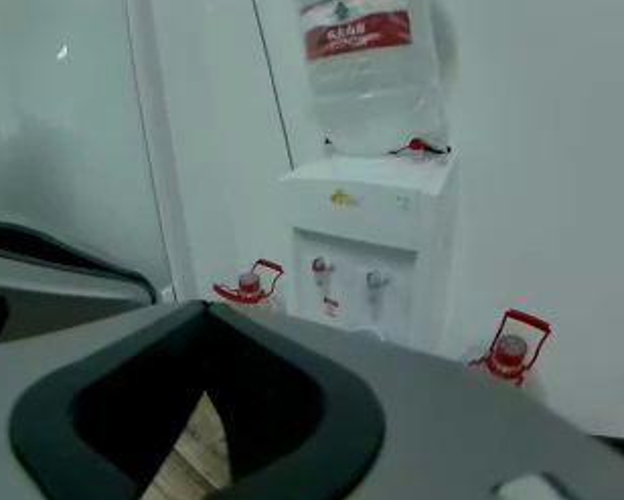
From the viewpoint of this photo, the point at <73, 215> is 26.4 inches away.
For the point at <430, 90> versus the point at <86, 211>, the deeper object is the point at <86, 211>.
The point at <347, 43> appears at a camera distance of 17.1 inches.
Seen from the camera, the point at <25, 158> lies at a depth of 20.3 inches.
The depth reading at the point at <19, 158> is 19.8 inches.
